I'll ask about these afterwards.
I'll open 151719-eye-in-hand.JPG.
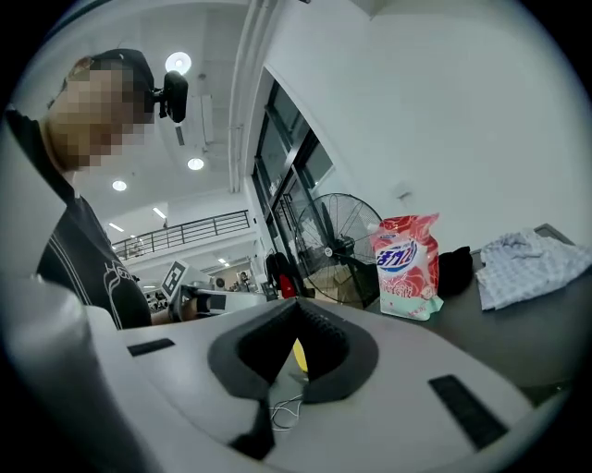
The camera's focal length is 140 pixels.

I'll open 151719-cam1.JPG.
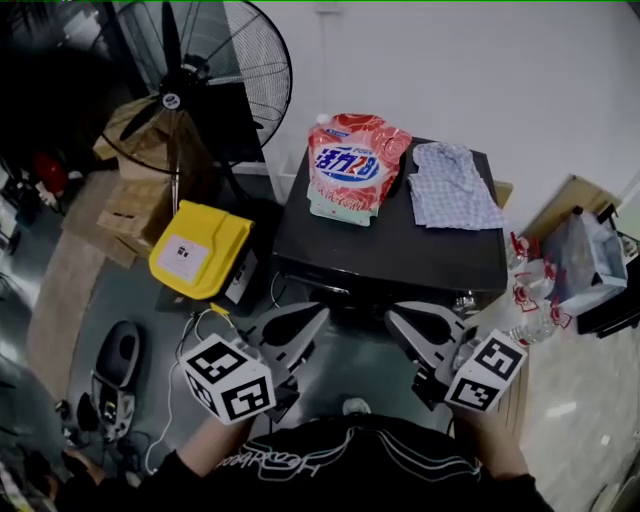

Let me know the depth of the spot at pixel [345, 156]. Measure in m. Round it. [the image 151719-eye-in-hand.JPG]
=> approx. 1.0 metres
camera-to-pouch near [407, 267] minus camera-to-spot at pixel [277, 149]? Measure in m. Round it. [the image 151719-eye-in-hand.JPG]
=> approx. -2.7 metres
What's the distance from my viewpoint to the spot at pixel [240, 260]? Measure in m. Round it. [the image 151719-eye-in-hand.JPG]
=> approx. 5.5 metres
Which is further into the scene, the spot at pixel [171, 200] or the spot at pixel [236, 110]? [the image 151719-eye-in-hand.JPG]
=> the spot at pixel [171, 200]
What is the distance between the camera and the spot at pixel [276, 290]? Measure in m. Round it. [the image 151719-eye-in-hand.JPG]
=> approx. 3.3 metres
